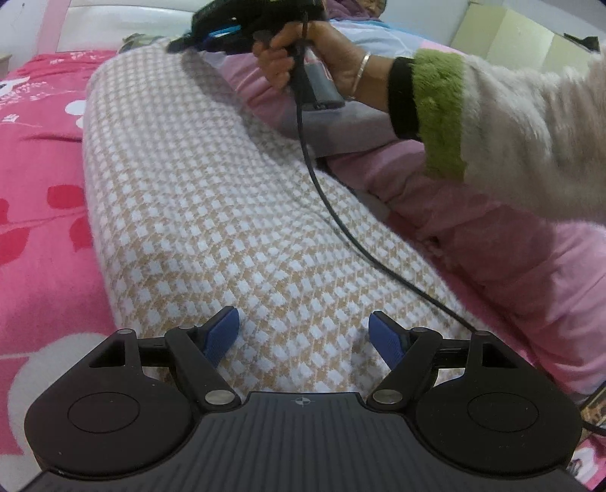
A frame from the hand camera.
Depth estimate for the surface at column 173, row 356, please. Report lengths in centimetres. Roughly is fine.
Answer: 8 cm.
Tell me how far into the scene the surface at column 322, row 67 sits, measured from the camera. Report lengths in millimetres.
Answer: I'd say 202 mm.
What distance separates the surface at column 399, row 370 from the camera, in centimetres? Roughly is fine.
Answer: About 7 cm.
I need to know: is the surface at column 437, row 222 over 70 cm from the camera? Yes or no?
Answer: no
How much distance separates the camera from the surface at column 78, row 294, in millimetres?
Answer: 148 mm from the camera.
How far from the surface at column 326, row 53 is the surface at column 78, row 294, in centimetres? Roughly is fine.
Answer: Best guess: 27 cm.
